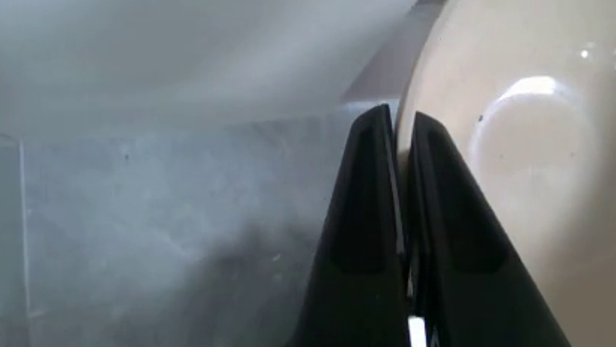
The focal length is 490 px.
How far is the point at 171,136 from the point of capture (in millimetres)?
747

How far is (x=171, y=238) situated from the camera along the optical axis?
29.25 inches

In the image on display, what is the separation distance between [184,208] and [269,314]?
0.205m

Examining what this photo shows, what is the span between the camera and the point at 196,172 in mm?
753

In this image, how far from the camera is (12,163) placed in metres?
0.679

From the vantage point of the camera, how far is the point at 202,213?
0.753 meters

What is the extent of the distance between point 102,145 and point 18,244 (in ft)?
0.538

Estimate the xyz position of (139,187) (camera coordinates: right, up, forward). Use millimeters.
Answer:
(-239, -19, 735)

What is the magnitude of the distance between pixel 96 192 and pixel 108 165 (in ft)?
0.133

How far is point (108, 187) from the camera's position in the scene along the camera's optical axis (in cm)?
72.6

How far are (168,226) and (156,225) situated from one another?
16 mm

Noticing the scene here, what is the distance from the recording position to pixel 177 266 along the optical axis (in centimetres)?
74.3

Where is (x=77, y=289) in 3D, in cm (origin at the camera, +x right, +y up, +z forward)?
(-31.4, -15.8, 71.7)

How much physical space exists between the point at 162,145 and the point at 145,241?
14.0 cm

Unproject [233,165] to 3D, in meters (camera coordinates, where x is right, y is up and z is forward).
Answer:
(-0.110, 0.013, 0.765)

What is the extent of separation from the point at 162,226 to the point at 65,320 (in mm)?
174

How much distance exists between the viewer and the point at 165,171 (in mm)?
743

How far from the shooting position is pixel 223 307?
2.475ft
